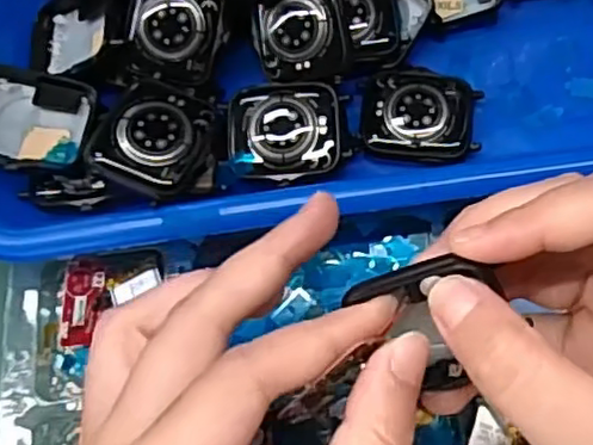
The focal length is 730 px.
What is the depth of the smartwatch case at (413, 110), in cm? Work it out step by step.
Endpoints: (360, 114), (473, 114)
Physical size ≈ 4.3 cm
Size in pixels = 473 − 360 = 113 px
Distance = focal length × physical size / size in pixels = 730 × 4.3 / 113 = 27.8 cm
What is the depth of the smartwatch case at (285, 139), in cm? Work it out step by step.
Endpoints: (226, 133), (344, 133)
Physical size ≈ 4.2 cm
Size in pixels = 344 − 226 = 118 px
Distance = focal length × physical size / size in pixels = 730 × 4.2 / 118 = 26.0 cm
